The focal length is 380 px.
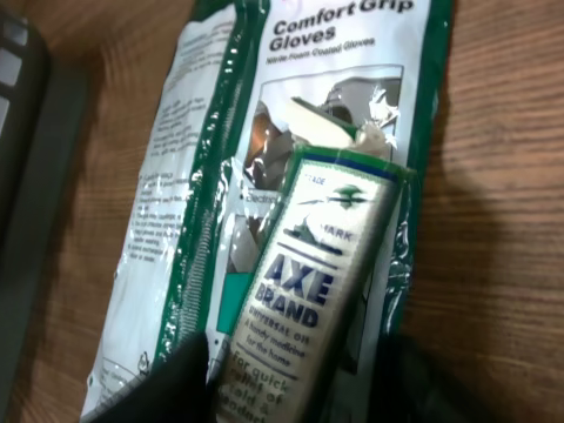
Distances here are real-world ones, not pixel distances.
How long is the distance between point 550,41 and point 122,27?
0.28 meters

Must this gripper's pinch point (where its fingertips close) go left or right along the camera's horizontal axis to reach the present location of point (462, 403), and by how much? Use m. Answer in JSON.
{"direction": "right", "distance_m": 0.024}

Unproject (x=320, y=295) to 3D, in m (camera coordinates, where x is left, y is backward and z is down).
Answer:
(-0.008, -0.076, 0.017)

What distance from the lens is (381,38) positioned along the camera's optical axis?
110 mm

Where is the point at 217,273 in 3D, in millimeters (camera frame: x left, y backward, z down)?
(21, -127, 20)

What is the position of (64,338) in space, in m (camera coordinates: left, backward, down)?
(0.129, -0.232, 0.076)

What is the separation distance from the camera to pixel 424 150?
0.341 feet

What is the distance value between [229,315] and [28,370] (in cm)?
21.2

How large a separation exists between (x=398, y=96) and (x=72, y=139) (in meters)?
0.27

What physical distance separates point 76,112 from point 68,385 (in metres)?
0.19

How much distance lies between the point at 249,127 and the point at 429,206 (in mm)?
66

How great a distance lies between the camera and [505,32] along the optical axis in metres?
0.10

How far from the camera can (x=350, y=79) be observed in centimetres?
11.3

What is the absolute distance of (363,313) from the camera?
0.09 m

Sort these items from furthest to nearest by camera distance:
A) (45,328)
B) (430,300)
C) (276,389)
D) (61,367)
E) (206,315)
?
(45,328) > (61,367) > (206,315) > (430,300) > (276,389)

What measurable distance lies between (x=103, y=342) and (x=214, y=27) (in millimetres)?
142

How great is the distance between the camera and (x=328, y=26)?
0.12 meters

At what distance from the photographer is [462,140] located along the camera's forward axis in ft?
0.34

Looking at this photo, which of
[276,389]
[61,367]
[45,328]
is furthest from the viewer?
[45,328]

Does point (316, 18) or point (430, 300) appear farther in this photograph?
point (316, 18)

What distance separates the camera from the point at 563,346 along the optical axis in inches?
3.08

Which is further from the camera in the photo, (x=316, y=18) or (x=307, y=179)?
(x=316, y=18)

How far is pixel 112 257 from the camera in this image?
0.705 feet

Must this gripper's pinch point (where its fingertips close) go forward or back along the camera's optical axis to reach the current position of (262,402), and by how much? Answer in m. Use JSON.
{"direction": "back", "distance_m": 0.018}

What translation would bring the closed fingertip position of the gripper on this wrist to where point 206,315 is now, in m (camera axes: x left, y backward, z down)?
(0.029, -0.031, -0.001)

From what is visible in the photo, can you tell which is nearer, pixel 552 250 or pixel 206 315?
pixel 552 250

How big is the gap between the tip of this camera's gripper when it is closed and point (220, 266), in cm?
4.3
